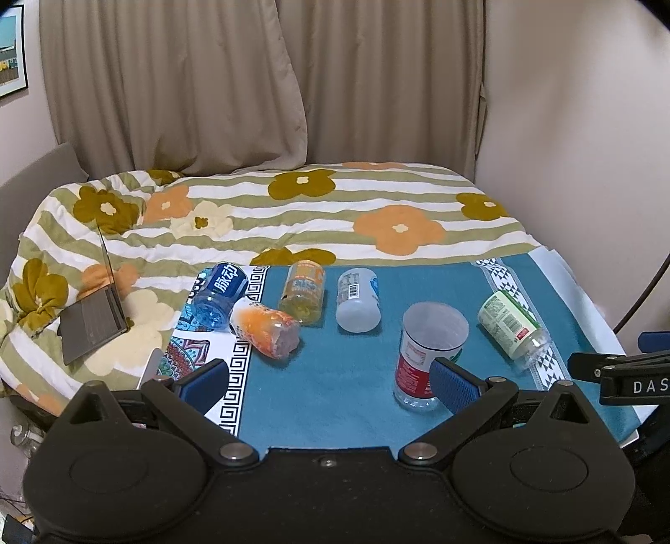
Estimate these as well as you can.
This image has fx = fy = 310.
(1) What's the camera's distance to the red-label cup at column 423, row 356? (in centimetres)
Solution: 26.5
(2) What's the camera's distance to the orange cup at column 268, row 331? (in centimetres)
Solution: 36.4
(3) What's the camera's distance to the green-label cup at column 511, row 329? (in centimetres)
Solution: 35.4
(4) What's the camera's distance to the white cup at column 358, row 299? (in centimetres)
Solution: 39.1
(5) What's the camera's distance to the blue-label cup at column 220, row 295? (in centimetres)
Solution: 40.6
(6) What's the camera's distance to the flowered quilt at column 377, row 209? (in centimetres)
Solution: 102.3
